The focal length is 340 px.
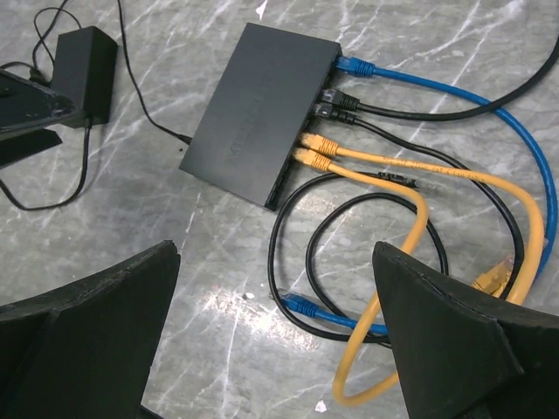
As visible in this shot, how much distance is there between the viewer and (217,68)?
36.6cm

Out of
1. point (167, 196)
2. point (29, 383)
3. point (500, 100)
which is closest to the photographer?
point (29, 383)

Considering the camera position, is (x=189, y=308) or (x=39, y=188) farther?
(x=39, y=188)

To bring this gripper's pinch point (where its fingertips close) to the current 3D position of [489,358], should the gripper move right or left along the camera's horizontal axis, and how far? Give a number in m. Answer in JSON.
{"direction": "right", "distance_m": 0.043}

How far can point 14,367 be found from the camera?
63 mm

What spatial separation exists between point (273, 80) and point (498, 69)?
18.7 cm

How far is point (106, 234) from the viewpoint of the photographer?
1.228 feet

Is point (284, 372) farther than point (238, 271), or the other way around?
point (238, 271)

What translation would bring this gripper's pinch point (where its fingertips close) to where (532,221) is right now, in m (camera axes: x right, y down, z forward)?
(0.132, -0.011, 0.026)

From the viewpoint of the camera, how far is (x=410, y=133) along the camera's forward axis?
290 mm

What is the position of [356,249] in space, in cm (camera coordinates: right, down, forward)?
(5.9, 3.5, 28.7)

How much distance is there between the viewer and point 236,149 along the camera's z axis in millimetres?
311

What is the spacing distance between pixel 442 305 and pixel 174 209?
0.31 m

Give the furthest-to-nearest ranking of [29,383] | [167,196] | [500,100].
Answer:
[167,196], [500,100], [29,383]

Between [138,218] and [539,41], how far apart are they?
39.8cm

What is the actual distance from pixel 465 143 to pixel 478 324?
0.802 ft

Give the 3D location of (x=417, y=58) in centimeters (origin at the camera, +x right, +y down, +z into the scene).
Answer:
(11.6, -13.1, 30.0)

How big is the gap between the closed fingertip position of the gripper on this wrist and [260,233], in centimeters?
16.8

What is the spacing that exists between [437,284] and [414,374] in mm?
30

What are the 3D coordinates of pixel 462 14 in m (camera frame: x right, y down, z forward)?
(0.153, -0.167, 0.295)

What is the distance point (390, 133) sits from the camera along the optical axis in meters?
0.29

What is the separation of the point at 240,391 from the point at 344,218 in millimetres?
174

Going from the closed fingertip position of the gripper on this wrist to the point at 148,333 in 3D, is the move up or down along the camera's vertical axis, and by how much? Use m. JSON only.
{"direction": "down", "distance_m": 0.025}

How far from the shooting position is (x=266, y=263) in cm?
30.9

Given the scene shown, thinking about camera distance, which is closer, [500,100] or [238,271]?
[500,100]

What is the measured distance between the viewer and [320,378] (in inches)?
10.89

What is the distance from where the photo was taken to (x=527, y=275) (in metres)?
0.16
